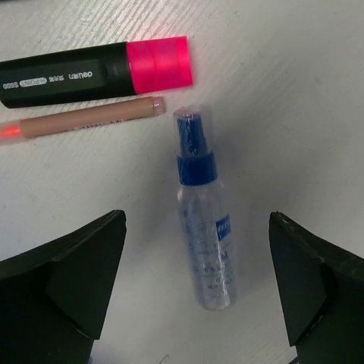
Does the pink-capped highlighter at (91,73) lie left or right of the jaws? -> left
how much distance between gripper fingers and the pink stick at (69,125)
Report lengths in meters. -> approximately 0.092 meters
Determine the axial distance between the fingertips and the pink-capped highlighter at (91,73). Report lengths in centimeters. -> approximately 6.1 centimeters
